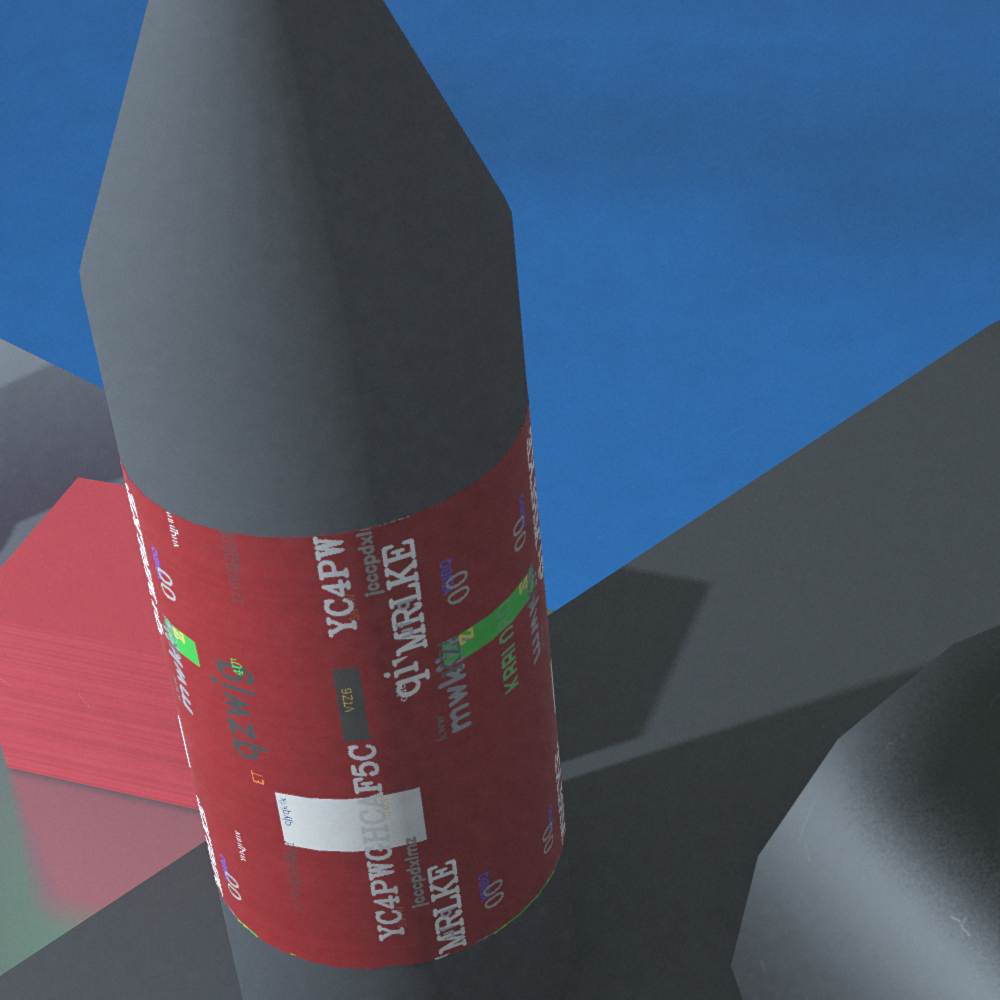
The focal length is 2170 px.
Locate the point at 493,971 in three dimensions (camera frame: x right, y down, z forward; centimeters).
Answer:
(-0.1, 9.7, 44.8)

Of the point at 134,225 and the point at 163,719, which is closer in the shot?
the point at 134,225

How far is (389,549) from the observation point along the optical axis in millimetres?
375

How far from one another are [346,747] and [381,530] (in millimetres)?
50

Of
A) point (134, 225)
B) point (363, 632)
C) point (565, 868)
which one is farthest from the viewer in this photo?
point (565, 868)

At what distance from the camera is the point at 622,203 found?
2.060 m

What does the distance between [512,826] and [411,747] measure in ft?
0.126

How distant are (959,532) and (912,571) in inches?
0.86

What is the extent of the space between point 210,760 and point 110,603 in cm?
11.0

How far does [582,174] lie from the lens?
6.929 ft

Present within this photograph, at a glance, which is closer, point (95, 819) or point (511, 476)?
point (511, 476)

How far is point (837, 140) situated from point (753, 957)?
193.0 cm

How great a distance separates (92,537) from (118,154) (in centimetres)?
19.8

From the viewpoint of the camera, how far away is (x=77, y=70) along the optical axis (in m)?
2.393

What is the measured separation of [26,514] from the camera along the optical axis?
0.640 m

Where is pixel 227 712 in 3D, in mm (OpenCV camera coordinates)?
(-51, 40, 404)

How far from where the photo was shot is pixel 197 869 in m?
0.518

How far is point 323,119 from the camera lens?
0.342 m

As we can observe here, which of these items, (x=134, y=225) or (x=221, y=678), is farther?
(x=221, y=678)

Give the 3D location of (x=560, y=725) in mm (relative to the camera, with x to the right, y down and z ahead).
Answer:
(15, 57, 548)

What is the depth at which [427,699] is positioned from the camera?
1.306 feet

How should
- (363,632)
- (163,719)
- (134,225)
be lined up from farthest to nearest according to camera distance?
(163,719)
(363,632)
(134,225)

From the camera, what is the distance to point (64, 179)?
7.183 feet
